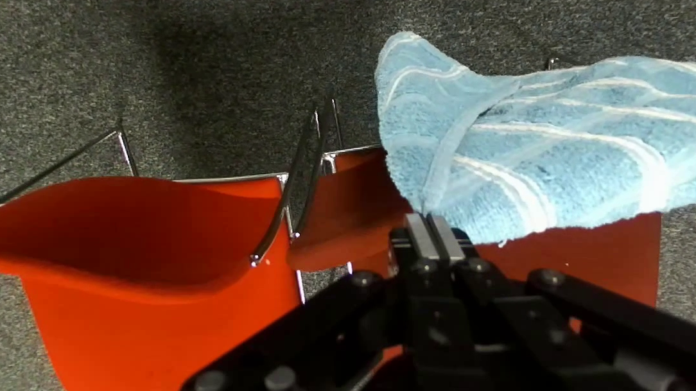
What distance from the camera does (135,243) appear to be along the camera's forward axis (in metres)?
0.397

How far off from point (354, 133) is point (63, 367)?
716mm

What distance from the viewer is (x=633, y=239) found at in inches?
24.25

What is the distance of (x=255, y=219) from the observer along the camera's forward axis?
0.499m

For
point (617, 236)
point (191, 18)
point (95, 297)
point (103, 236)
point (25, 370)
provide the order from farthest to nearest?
point (25, 370) > point (191, 18) > point (95, 297) > point (617, 236) > point (103, 236)

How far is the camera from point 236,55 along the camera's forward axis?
3.170 feet

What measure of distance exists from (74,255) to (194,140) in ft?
2.473

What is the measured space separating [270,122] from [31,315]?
0.923 meters

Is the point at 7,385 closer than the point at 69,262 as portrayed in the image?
No

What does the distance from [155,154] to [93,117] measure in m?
0.162

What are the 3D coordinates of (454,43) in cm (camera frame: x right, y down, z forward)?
(23.0, -32.7, 94.9)

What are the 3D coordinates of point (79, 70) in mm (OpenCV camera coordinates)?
(-610, -285, 984)

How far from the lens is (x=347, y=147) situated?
1.040m

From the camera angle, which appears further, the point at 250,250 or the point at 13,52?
the point at 13,52

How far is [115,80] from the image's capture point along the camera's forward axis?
0.991 metres

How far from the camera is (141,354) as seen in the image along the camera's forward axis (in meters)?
0.700

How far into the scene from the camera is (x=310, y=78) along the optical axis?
3.222 feet
